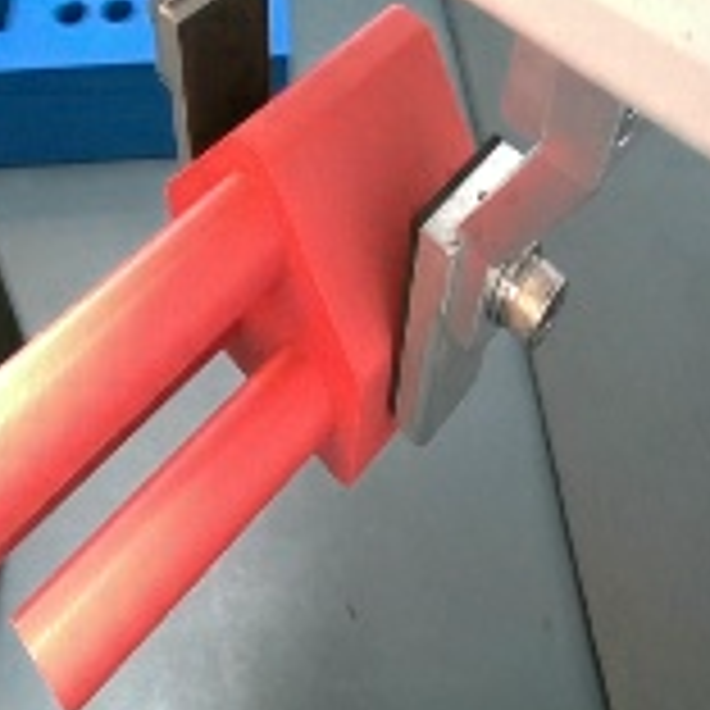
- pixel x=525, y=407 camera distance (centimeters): 35.4
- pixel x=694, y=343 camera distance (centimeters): 36.9
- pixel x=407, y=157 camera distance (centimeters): 13.6
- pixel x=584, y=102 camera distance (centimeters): 10.2
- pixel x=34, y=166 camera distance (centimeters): 41.0
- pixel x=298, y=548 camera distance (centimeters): 30.9
